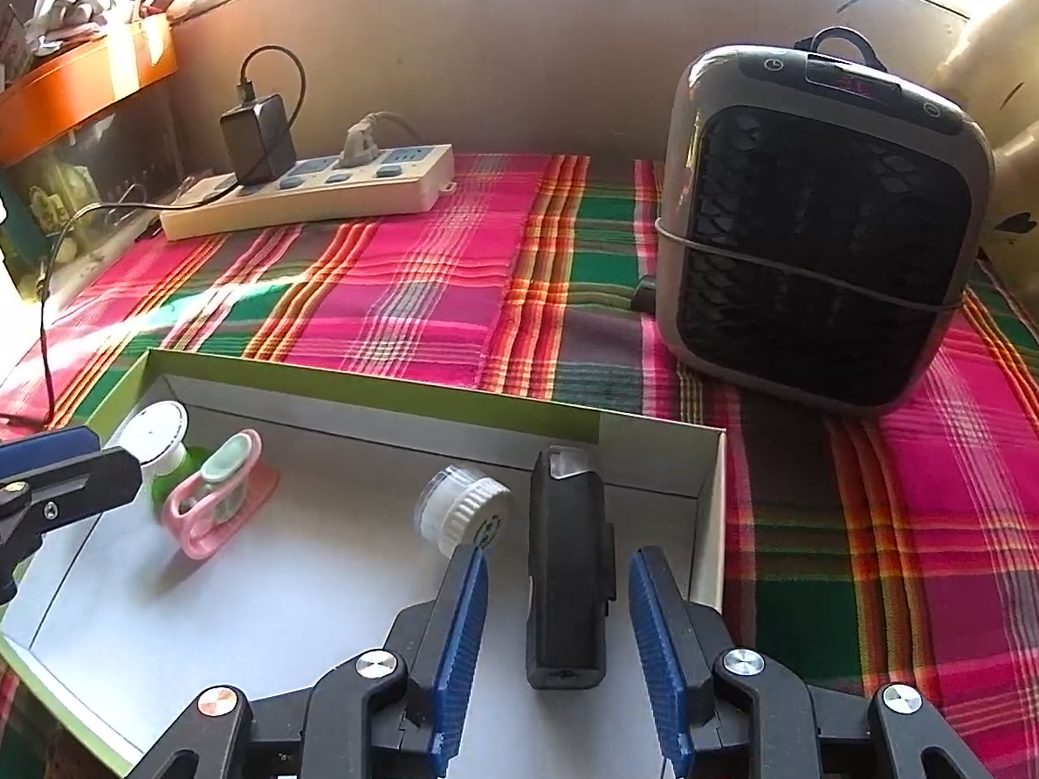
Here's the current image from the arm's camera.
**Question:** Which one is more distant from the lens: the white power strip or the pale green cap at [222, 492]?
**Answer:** The white power strip

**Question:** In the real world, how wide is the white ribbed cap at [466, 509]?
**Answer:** 1.0 inches

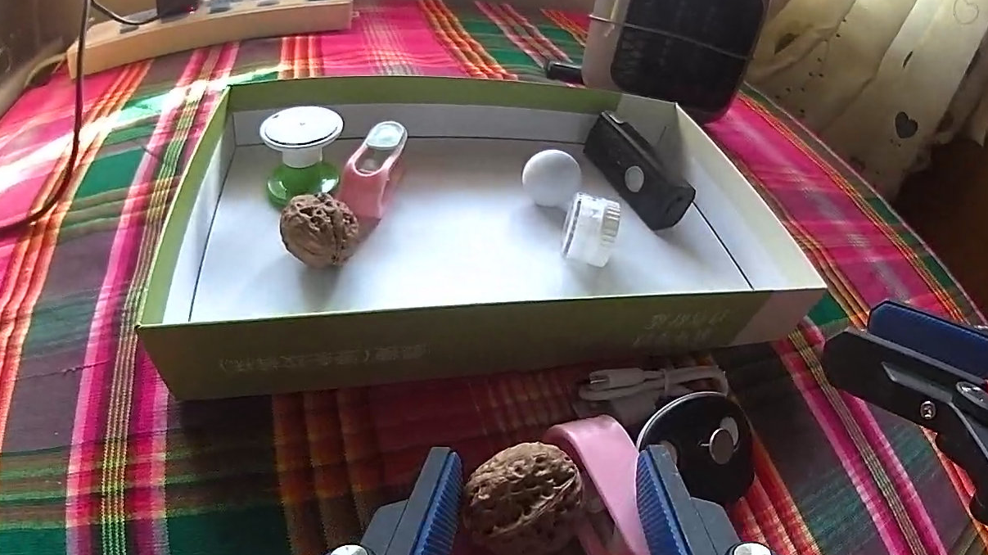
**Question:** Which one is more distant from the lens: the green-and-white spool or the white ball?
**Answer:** The white ball

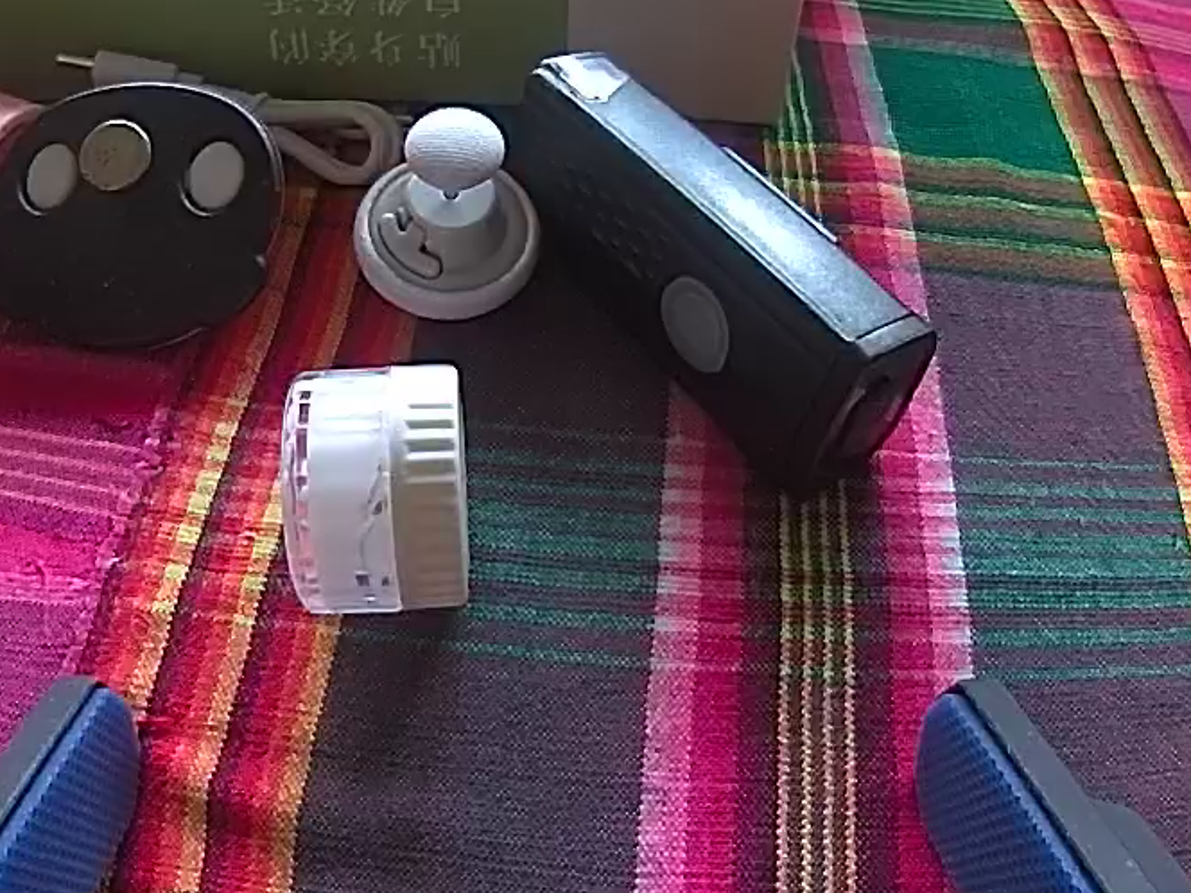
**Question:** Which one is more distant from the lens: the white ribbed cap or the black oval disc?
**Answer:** The black oval disc

